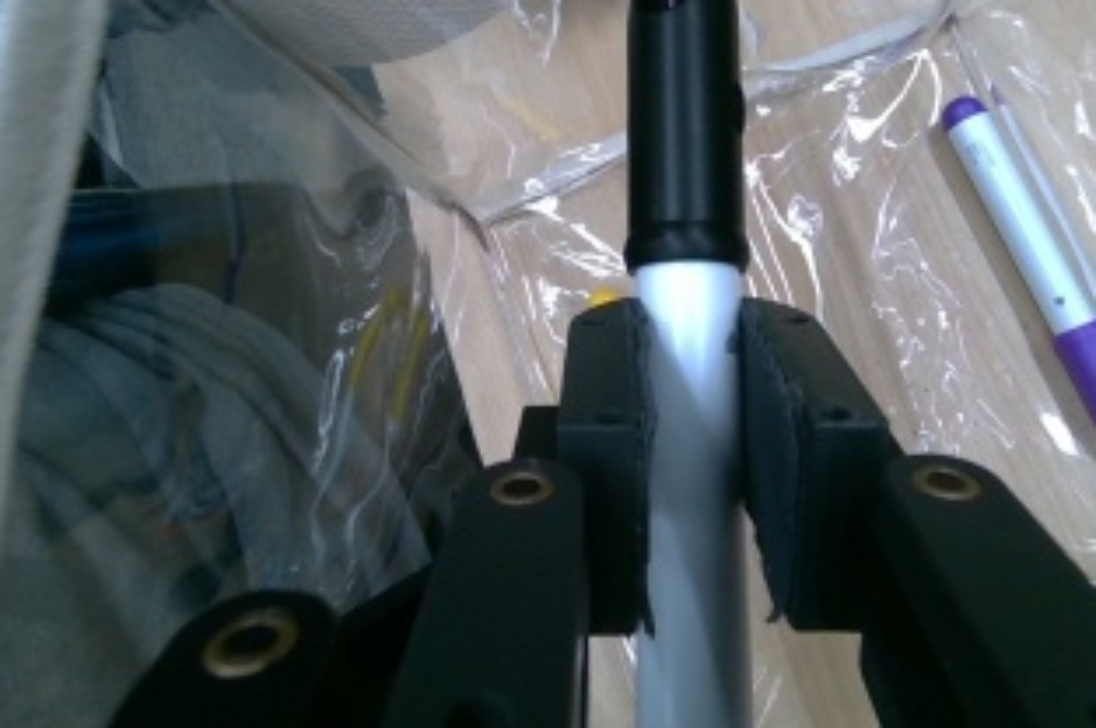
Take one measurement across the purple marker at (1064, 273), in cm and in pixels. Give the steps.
Actual span ~ 1.9 cm
Opposite edges: (1030, 291), (1083, 264)
Span in the image = sqrt((1083 - 1030)**2 + (291 - 264)**2) = 59 px
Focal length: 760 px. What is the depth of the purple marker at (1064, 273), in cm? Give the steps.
Distance from the camera = focal length * actual span / span in the image = 760 * 1.9 / 59 = 24.5 cm
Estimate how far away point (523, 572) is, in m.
0.060
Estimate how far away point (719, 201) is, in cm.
11.2
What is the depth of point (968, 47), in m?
0.284
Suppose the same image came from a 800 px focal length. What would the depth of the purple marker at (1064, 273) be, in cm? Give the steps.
Distance from the camera = focal length * actual span / span in the image = 800 * 1.9 / 59 = 25.8 cm
